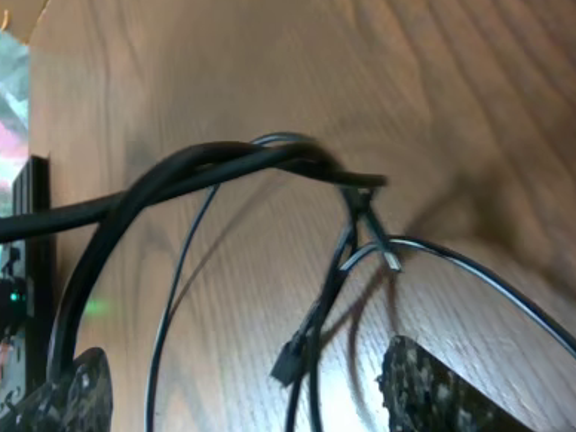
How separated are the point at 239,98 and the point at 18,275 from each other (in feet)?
1.016

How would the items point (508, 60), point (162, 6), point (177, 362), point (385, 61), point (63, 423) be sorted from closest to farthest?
1. point (63, 423)
2. point (508, 60)
3. point (385, 61)
4. point (177, 362)
5. point (162, 6)

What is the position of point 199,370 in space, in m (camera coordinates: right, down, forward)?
(-0.056, 0.097, 0.297)

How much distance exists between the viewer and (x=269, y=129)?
1.004 ft

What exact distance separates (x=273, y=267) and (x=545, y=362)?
0.140m

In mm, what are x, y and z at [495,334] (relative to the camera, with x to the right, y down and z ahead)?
(78, 45, 191)

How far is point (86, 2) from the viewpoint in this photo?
2.036ft

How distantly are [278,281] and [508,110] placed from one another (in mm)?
139

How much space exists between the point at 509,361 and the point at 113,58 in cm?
47.9

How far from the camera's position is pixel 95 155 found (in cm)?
48.1

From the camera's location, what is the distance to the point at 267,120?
12.18 inches

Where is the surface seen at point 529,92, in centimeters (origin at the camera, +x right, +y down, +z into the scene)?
(9.7, -5.0, 20.5)

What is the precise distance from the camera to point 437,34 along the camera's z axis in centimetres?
24.1

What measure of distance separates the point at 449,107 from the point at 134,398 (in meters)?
0.279

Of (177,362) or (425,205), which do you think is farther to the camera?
(177,362)

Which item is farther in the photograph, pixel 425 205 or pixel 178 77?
pixel 178 77

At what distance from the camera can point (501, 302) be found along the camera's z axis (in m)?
0.193

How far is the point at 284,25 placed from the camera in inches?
12.68

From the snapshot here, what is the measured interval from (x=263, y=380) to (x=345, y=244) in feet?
0.286

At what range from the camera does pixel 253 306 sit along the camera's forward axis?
0.916 feet

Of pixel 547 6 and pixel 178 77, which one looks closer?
pixel 547 6

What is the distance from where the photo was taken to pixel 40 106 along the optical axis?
65.2 cm

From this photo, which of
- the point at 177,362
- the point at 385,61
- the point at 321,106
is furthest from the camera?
the point at 177,362
